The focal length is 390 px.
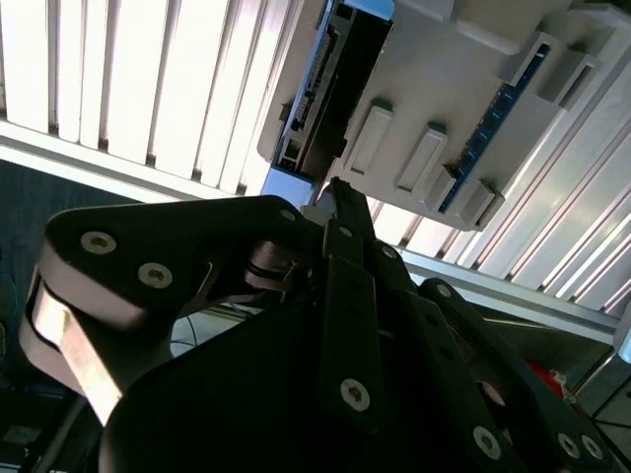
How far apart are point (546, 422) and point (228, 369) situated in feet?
0.226

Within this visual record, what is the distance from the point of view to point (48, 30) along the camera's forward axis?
27.8 centimetres

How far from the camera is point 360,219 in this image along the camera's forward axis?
0.140 metres

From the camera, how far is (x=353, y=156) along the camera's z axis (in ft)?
1.001

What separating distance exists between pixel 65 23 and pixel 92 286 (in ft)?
0.972

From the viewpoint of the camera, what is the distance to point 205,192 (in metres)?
0.347

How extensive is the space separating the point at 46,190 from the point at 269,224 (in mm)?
1476

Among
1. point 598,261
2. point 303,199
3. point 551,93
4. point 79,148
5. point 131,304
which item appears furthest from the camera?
point 598,261

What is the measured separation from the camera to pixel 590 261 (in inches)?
14.87

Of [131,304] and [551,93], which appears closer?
[131,304]

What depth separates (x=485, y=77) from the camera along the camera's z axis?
28.4cm

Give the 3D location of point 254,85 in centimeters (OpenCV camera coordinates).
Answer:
(-4.5, -11.4, 29.7)

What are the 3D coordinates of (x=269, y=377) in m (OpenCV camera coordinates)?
(-0.008, 0.025, 0.069)

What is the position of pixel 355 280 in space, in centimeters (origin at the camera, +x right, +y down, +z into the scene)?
(1.0, 1.1, 9.5)

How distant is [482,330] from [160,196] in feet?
1.018

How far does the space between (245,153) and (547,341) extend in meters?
1.552

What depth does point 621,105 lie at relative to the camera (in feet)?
0.981

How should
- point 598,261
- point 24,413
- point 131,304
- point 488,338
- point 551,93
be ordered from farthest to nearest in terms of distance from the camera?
1. point 24,413
2. point 598,261
3. point 551,93
4. point 488,338
5. point 131,304

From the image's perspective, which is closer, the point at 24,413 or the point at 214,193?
the point at 214,193

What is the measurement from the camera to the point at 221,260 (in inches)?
3.91

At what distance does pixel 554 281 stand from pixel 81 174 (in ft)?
1.509

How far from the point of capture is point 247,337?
0.075 m
